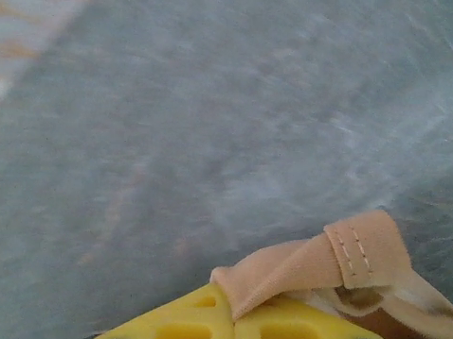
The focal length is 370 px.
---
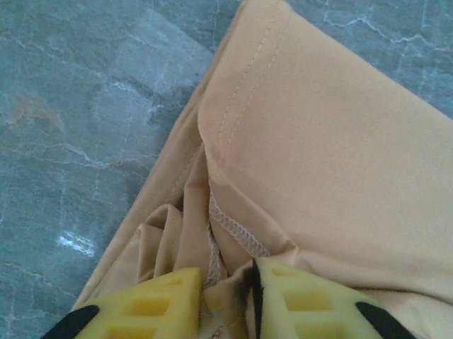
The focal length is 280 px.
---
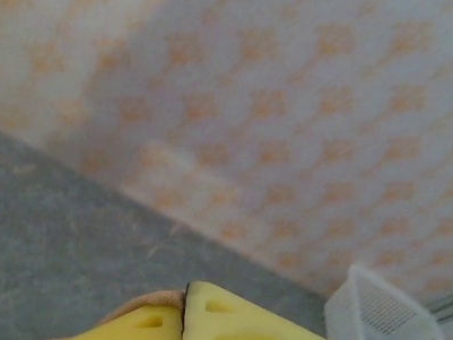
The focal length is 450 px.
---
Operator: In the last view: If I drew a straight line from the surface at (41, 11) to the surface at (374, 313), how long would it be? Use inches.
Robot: 33.1 inches
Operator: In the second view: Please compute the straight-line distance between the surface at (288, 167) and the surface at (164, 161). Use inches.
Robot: My estimate is 2.1 inches.
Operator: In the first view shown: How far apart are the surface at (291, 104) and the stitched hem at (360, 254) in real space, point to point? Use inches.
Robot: About 9.8 inches apart.
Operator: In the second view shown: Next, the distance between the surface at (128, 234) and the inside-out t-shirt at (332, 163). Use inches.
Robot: It comes to 3.7 inches.
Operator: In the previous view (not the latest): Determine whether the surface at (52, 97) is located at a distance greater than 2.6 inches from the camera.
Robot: yes
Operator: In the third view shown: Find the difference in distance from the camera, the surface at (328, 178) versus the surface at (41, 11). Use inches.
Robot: 8.4 inches behind.
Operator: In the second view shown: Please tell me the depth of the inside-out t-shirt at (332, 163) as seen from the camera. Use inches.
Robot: That's 4.9 inches.
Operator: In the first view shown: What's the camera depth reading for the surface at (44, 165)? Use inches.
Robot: That's 21.3 inches.
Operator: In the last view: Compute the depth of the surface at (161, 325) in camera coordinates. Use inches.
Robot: Close to 2.9 inches.
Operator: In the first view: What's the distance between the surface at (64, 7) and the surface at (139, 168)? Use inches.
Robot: roughly 9.9 inches
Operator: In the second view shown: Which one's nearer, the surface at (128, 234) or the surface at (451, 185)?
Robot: Looks like the surface at (128, 234).
